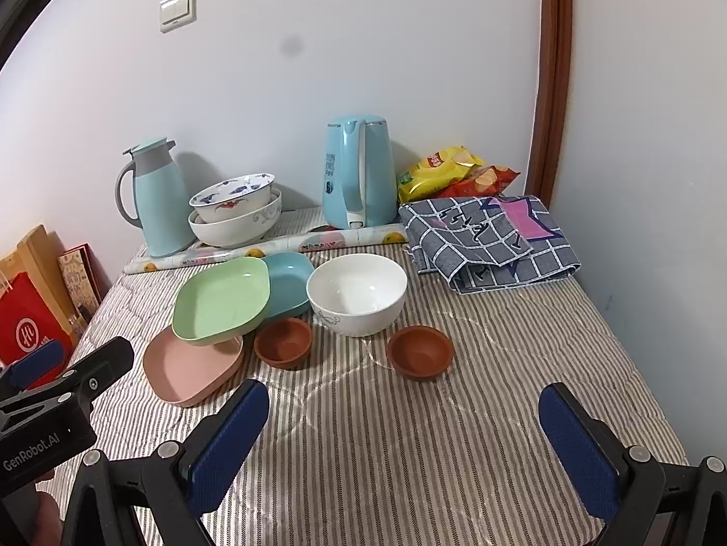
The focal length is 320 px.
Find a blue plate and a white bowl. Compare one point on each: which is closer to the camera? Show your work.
Blue plate: pixel (290, 269), depth ≈ 47.8 cm
White bowl: pixel (356, 295), depth ≈ 42.2 cm
Comparison: 42.2 < 47.8
Answer: white bowl
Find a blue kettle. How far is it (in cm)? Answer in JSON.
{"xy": [359, 171], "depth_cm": 45.9}
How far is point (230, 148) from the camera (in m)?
0.561
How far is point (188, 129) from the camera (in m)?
0.506
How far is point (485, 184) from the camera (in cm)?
53.2
